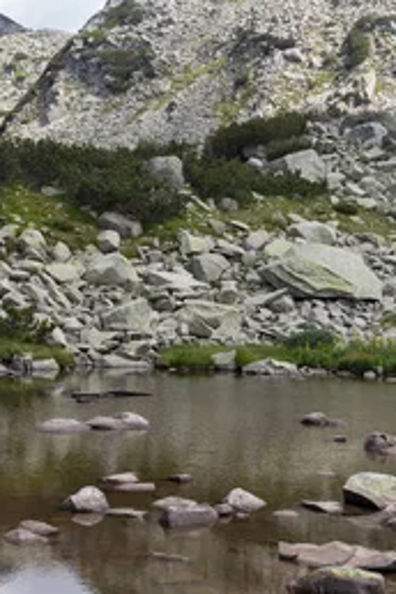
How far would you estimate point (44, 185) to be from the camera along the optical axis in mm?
46792

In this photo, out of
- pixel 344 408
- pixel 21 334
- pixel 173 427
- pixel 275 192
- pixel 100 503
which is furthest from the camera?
pixel 275 192

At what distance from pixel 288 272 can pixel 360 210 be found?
416 inches

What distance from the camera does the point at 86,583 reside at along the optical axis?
8.95m

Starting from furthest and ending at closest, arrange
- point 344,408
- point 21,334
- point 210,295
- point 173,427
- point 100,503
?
point 210,295
point 21,334
point 344,408
point 173,427
point 100,503

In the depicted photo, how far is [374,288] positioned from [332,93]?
142ft

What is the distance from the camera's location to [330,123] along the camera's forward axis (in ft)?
212

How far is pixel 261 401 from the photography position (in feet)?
79.4

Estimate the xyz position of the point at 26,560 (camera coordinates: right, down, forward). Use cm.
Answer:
(-182, 277, 976)

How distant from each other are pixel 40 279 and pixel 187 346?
21.1 ft

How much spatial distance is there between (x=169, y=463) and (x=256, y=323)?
73.9ft

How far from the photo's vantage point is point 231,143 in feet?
195

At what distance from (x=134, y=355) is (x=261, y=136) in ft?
93.8

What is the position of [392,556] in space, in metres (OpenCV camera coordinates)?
(2.06, 2.74, 9.56)

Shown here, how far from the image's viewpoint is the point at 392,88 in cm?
7942

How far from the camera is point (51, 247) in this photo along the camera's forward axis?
39.9 meters

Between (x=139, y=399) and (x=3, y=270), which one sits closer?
(x=139, y=399)

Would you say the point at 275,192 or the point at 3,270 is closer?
the point at 3,270

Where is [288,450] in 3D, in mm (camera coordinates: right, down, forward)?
(1656, 2789, 16880)

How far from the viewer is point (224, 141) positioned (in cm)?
5961

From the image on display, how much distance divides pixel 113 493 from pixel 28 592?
4.43 meters

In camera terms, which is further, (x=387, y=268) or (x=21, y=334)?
(x=387, y=268)

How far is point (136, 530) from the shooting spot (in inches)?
435
